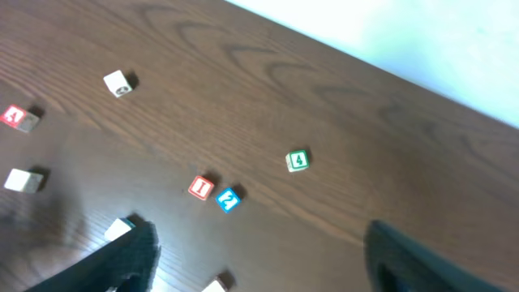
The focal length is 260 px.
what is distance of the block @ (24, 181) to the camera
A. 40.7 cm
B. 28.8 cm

A

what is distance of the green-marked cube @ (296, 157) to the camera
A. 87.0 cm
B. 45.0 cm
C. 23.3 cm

B

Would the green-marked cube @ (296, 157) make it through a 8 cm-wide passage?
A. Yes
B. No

A

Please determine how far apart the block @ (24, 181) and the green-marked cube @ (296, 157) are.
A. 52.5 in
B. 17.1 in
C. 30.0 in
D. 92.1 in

B

